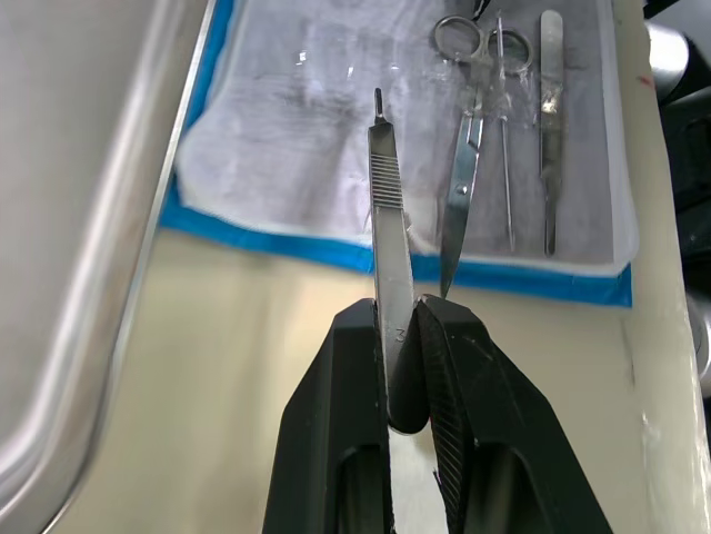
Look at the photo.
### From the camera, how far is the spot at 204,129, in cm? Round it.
About 16cm.

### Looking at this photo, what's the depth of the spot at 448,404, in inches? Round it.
About 3in.

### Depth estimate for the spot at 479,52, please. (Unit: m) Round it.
About 0.18m.

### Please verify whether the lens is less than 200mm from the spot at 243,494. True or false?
True.

